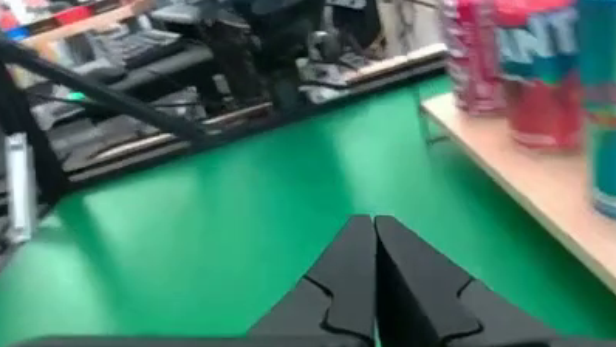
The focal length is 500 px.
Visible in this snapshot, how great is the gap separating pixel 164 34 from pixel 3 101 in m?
0.650

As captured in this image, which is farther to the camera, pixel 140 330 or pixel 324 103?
pixel 324 103

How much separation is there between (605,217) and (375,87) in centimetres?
46.0

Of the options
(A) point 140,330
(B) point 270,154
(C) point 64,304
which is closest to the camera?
(A) point 140,330

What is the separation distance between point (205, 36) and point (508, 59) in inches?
36.95

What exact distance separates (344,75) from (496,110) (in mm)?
349

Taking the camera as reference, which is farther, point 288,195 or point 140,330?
point 288,195

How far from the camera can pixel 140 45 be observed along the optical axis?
1252mm

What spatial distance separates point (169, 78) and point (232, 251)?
716 mm

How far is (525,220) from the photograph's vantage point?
1.241 ft

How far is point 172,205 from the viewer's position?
1.939ft

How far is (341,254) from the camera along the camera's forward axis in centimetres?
8.4

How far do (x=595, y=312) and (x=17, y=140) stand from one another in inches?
27.40

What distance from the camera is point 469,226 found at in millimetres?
392

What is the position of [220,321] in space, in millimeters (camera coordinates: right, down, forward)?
(-65, 110, 383)

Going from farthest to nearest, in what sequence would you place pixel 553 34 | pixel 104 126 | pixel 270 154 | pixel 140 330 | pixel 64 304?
pixel 104 126 → pixel 270 154 → pixel 64 304 → pixel 140 330 → pixel 553 34

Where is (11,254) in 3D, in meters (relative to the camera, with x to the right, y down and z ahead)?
(-0.349, 0.095, 0.603)

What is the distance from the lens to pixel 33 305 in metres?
0.484

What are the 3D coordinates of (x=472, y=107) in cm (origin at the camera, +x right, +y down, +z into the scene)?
(14.8, -5.9, 44.2)

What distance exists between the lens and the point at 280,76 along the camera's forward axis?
2.325 feet

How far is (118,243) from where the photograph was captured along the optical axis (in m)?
0.548

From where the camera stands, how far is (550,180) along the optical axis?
0.334 metres

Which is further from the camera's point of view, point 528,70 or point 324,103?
point 324,103
